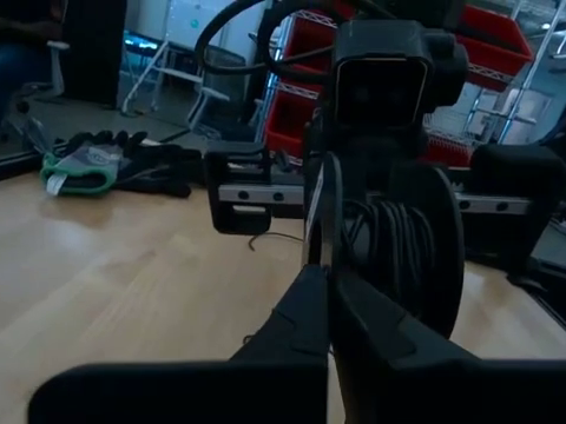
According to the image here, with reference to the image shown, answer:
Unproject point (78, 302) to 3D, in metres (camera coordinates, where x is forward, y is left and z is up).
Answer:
(0.293, 0.155, -0.069)

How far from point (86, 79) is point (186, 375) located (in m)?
4.210

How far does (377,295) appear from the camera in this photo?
82 millimetres

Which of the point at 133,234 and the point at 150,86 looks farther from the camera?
the point at 150,86

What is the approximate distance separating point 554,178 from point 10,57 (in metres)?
2.952

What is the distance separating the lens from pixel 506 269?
2.036 feet

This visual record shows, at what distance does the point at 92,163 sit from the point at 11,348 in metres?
0.322

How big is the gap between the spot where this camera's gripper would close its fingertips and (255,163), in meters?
0.127

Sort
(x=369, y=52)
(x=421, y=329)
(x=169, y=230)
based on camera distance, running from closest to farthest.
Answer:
(x=421, y=329)
(x=369, y=52)
(x=169, y=230)

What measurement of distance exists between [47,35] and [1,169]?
2.661 m

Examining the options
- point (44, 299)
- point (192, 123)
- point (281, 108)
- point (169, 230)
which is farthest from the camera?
point (192, 123)

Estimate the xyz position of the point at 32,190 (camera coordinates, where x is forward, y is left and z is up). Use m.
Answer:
(0.449, 0.290, 0.025)

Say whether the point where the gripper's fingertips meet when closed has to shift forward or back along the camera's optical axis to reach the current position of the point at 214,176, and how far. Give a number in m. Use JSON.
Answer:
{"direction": "forward", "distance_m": 0.108}

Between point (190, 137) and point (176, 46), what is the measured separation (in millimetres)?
1599

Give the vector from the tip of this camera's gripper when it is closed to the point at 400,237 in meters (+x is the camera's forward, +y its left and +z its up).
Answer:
(0.011, -0.023, 0.012)

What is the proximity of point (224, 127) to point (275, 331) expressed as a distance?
3057mm

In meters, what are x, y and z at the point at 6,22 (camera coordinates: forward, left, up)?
(2.346, 1.665, 1.141)

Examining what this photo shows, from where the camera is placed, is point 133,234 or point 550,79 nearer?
point 133,234

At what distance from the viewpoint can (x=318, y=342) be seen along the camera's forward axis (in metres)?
0.062

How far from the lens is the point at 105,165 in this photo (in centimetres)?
50.6

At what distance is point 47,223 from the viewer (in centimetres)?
38.9

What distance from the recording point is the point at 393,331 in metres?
0.066

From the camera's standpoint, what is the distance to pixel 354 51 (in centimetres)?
18.8

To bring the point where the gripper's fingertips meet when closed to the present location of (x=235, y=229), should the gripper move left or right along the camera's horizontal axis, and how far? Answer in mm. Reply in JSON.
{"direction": "left", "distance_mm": 43}

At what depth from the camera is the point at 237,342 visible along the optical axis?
298 mm

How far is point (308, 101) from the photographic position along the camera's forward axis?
5.816 feet
